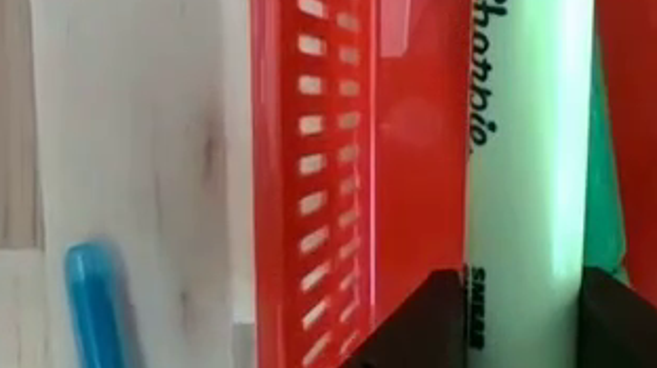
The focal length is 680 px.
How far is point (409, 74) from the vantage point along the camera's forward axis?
0.157m

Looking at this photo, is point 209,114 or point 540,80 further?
point 209,114

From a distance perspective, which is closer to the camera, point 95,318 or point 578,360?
point 578,360

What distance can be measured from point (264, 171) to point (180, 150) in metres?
0.066

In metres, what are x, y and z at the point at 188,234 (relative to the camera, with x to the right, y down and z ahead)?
(-0.032, 0.012, 0.172)

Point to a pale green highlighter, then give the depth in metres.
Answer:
[529,116], 0.081 metres

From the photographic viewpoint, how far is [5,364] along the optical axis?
0.182 m

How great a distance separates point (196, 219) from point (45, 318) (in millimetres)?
44

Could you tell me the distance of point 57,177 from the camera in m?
0.175

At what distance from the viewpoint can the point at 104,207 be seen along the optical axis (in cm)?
17.4

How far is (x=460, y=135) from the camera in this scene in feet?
0.517

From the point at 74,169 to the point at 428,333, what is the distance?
4.70 inches

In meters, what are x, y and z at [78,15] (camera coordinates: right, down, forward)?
(-0.056, -0.039, 0.169)

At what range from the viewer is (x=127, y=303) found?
0.176m

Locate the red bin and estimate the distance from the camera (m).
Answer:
[321, 116], 0.127 m

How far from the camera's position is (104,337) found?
0.567 feet

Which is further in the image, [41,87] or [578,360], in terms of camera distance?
[41,87]

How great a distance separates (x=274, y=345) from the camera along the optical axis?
0.112m

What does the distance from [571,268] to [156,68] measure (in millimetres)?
116
